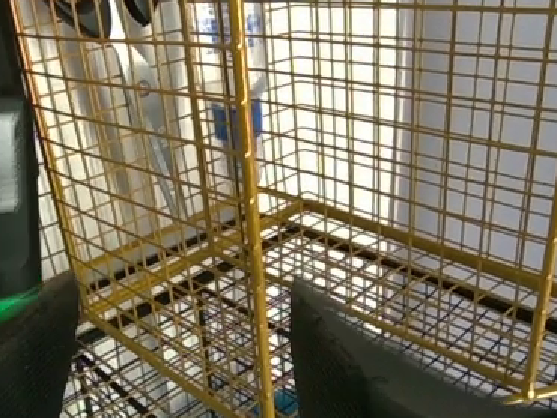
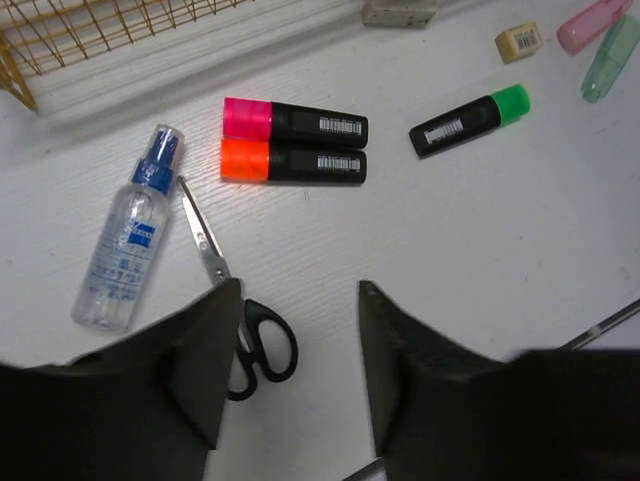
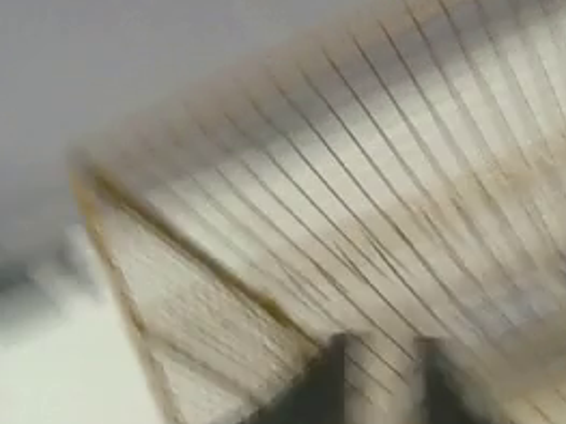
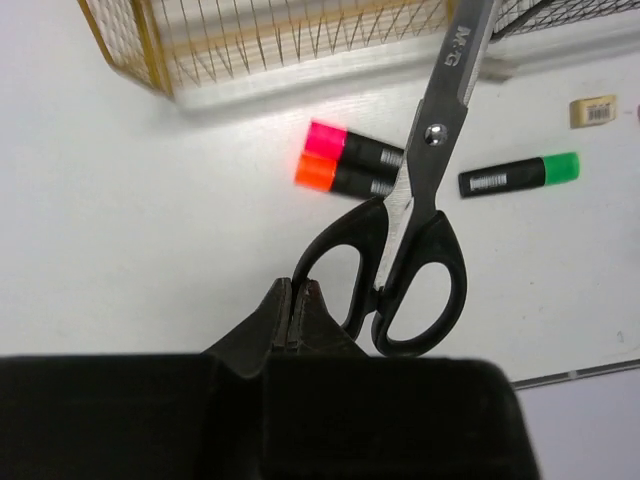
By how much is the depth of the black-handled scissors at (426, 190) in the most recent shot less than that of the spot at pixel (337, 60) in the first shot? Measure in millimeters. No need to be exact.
253 millimeters.
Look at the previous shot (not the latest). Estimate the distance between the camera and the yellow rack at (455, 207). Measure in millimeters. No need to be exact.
549 millimeters.
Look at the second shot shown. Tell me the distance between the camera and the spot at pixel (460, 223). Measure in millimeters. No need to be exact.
317 millimeters.
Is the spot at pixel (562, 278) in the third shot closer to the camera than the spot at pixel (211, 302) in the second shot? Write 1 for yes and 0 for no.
0
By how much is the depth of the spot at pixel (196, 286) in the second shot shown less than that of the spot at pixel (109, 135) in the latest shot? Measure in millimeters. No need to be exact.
74 millimeters.
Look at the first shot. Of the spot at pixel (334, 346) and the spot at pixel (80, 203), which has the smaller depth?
The spot at pixel (334, 346).
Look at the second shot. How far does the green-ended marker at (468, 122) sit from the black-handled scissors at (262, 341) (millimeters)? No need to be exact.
229 millimeters.
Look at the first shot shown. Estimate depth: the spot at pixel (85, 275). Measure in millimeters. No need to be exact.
284 millimeters.
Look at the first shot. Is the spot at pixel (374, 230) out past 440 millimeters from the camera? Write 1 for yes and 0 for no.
0
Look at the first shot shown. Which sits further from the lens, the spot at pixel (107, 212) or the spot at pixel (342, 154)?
The spot at pixel (342, 154).
